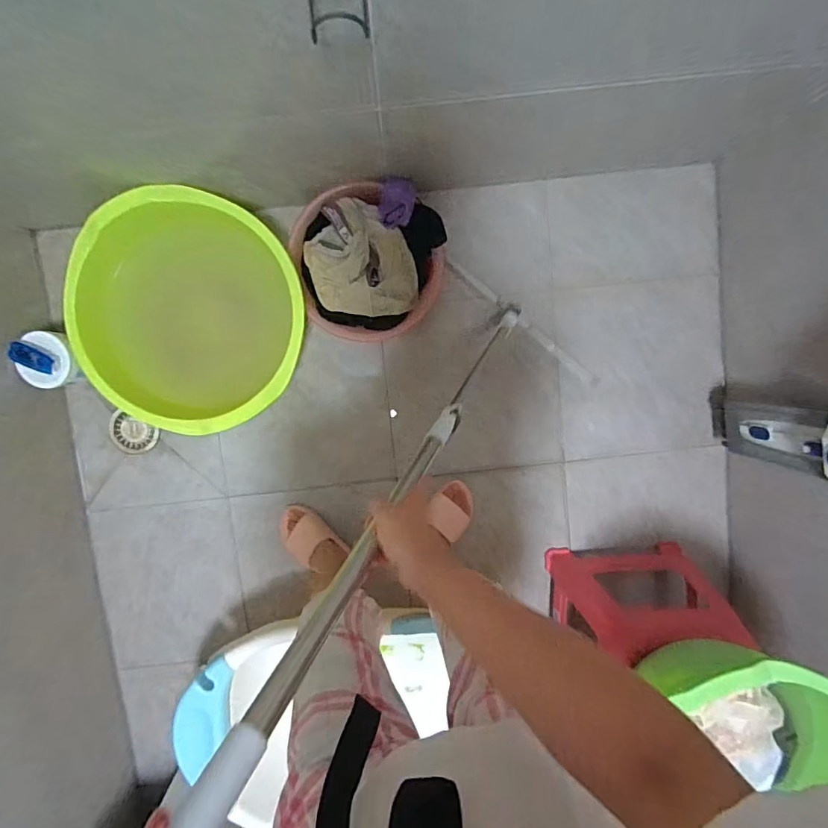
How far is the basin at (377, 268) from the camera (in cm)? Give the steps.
Endpoints: (369, 181), (369, 339)
Physical size ≈ 33.8 cm
Size in pixels = 339 − 181 = 158 px
Focal length ≈ 470 px
Depth = focal length × physical size ÷ size in pixels = 470 × 33.8 ÷ 158 = 100.5 cm
